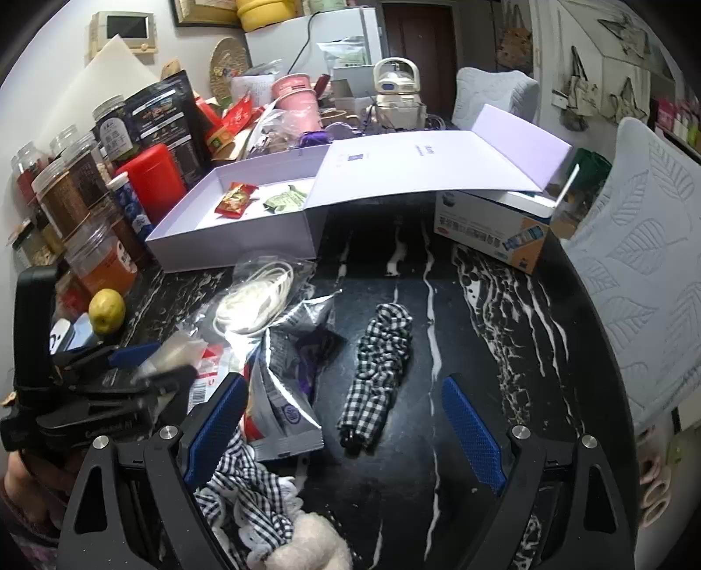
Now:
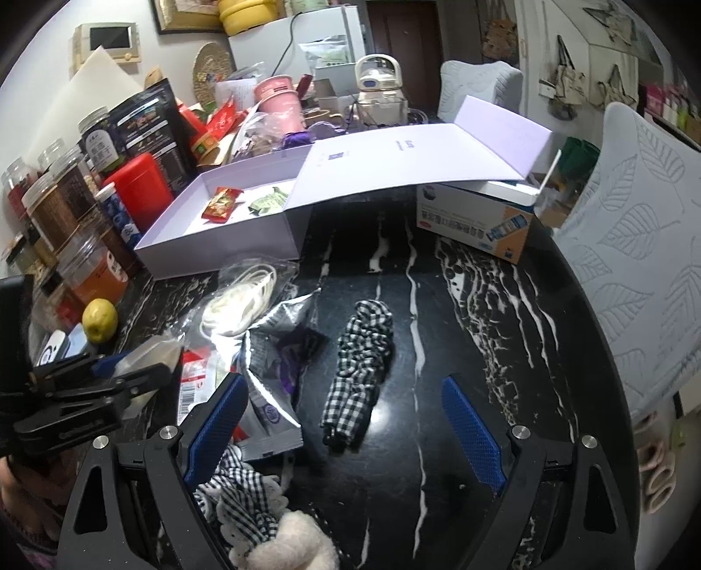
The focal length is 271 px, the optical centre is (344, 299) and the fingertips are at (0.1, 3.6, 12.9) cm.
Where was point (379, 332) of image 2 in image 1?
[399, 335]
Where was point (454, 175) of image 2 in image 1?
[473, 183]
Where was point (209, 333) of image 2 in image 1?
[223, 330]
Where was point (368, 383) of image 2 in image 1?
[387, 386]
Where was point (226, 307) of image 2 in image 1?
[241, 304]
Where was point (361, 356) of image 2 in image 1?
[381, 359]
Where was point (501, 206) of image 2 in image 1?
[519, 217]
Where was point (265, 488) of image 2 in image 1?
[281, 489]
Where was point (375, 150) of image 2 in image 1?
[394, 153]
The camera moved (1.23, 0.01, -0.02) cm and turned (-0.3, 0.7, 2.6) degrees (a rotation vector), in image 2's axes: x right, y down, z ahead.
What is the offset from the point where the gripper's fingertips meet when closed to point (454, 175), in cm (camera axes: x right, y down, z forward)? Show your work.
Same point in image 1: (473, 183)
Lens distortion: too large to triangulate
Estimated depth: about 20.5 cm
Right of the camera: about 9.6 cm
Down from the camera: about -10.8 cm
From the fingertips = (right, down, depth) - fingertips = (9.6, -10.8, 20.5) - (0.1, 3.6, 12.9) = (9.5, -14.4, 7.6) cm
Would the fingertips close on that exact spot? no
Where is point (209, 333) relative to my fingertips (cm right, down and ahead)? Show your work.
Same point in image 1: (223, 330)
Lens distortion: too large to triangulate
Estimated depth: about 21.1 cm
Right of the camera: about -11.6 cm
Down from the camera: about 3.0 cm
From the fingertips = (right, down, depth) - fingertips = (-11.6, 3.0, 21.1) - (0.1, 3.6, 12.9) = (-11.7, -0.6, 8.2) cm
Would the fingertips close on that exact spot? no
